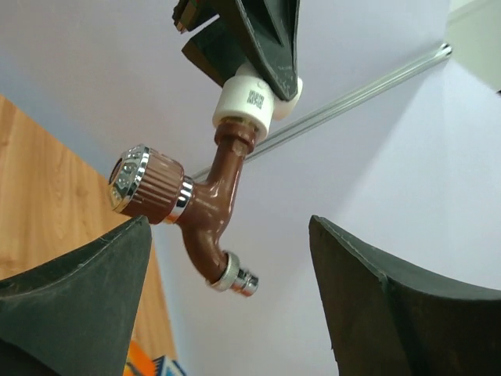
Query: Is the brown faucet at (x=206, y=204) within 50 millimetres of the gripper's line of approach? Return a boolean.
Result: true
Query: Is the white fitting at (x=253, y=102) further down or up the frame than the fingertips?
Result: up
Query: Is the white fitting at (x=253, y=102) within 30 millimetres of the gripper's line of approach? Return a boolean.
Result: true
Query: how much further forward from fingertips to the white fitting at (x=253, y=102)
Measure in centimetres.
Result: around 8.8 centimetres
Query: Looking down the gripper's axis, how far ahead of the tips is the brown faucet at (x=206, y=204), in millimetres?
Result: around 29 millimetres
